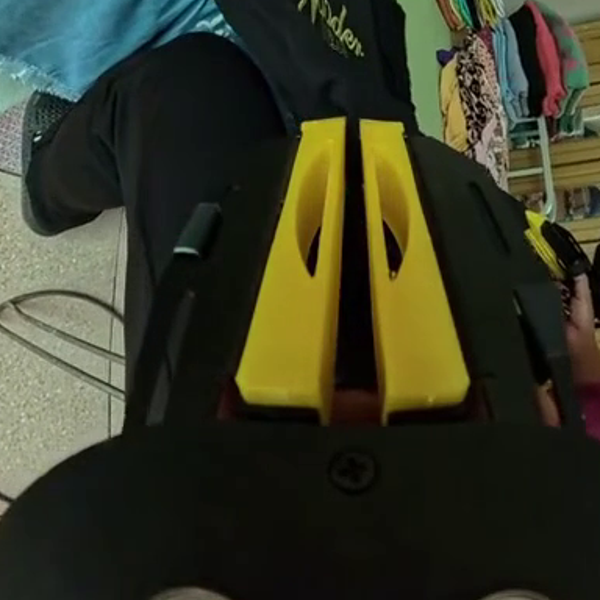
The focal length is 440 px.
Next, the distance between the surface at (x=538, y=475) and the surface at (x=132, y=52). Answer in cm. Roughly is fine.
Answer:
Roughly 56 centimeters
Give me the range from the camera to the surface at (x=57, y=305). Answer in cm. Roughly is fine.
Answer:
Roughly 89 centimeters
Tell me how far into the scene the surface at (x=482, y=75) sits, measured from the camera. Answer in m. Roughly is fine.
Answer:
Roughly 1.09 meters
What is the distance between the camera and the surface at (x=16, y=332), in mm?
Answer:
Roughly 820 millimeters
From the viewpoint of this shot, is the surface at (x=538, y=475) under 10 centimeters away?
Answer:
Yep
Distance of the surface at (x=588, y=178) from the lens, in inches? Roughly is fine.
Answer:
Roughly 73 inches
